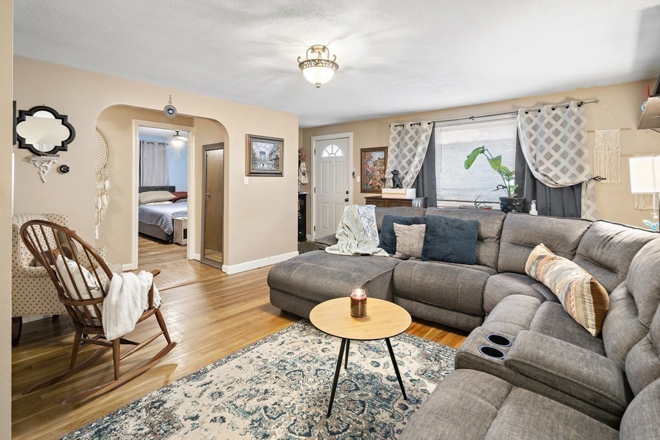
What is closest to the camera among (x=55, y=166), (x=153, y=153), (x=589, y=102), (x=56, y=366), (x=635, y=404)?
(x=635, y=404)

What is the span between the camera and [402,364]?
7.54 ft

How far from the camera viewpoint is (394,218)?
378 centimetres

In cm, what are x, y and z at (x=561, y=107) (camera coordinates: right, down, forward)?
(278, -135, 404)

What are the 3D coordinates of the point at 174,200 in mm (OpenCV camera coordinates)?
(-3996, -513, 8641)

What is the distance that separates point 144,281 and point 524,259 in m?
2.96

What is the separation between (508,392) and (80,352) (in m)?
2.84

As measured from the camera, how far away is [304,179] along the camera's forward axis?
23.1 feet

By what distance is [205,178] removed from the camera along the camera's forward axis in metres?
5.37

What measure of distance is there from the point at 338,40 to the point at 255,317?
8.21 ft

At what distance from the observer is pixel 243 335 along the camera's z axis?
9.20ft

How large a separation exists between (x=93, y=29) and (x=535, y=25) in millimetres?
3184

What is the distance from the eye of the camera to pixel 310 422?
68.9 inches

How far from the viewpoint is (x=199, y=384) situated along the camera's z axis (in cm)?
208

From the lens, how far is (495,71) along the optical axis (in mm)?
3361

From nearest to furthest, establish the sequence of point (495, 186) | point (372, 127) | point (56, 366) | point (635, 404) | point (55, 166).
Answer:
point (635, 404)
point (56, 366)
point (55, 166)
point (495, 186)
point (372, 127)

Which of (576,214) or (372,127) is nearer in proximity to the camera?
(576,214)

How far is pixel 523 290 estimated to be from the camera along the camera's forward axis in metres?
2.44

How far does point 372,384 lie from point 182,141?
754 centimetres

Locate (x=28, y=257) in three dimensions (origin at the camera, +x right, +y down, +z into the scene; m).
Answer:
(-2.45, 0.30, 2.73)

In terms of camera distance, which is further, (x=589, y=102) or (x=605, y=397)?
(x=589, y=102)

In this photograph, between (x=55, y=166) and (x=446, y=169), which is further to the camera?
(x=446, y=169)

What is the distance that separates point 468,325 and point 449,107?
3.46m
